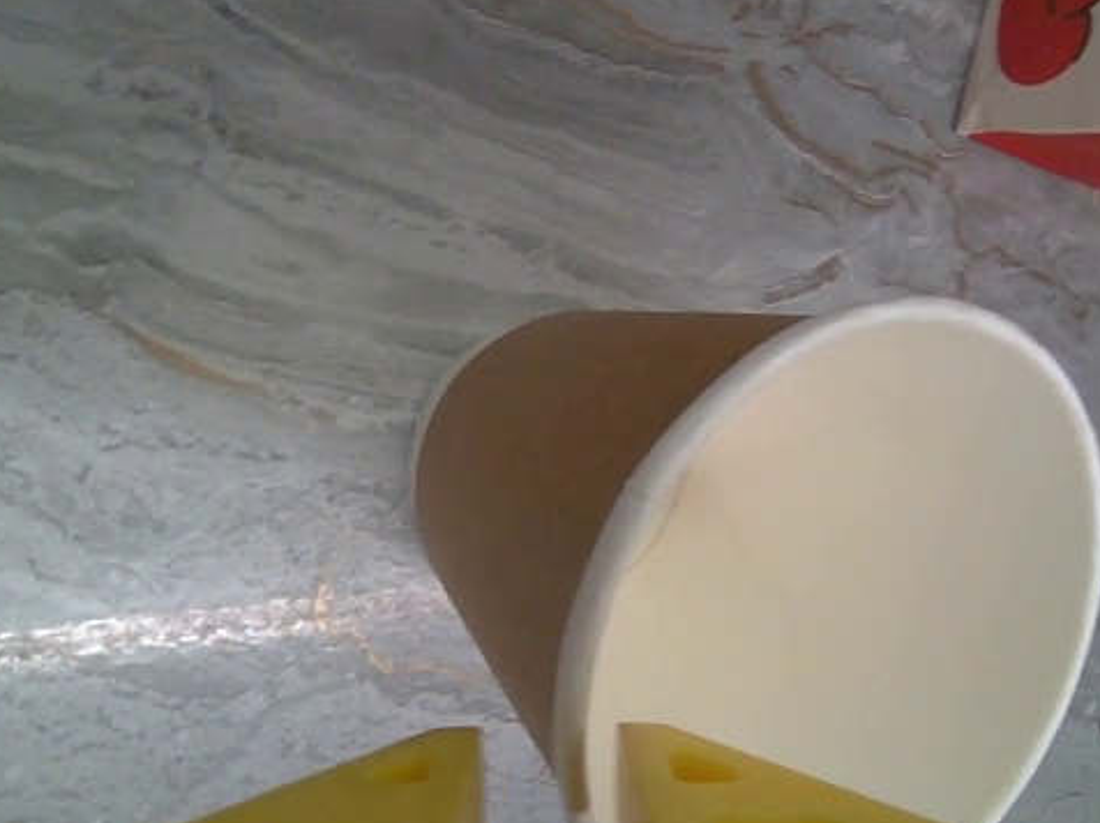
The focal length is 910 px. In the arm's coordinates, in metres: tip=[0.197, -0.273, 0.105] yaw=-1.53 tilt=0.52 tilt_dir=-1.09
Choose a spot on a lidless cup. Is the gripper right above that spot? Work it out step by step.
Lidless cup: pixel (799, 572)
Going straight down, the gripper lands at: (545, 775)
Error right in the picture ≈ 0.073 m
Error up in the picture ≈ -0.006 m, after correcting for the viewing angle (in raw pixels, the point is above the landing spot)
Picture right, in the arm's axes = (cos(yaw), sin(yaw)) = (cos(-1.53), sin(-1.53)) = (0.041, -0.999)
Picture up, in the arm's axes = (-sin(yaw), cos(yaw)) = (0.999, 0.041)
Move = error right * picture right + error up * picture up = 0.073 * (0.041, -0.999) + (-0.006) * (0.999, 0.041) = (-0.003, -0.073) m
New position = tip + move = (0.197, -0.273) + (-0.003, -0.073) = (0.194, -0.346) m
Length of the move = sqrt((-0.003)^2 + (-0.073)^2) = 0.073 m
Lined up (within 0.02 m)? 0.073 >= 0.02, so no
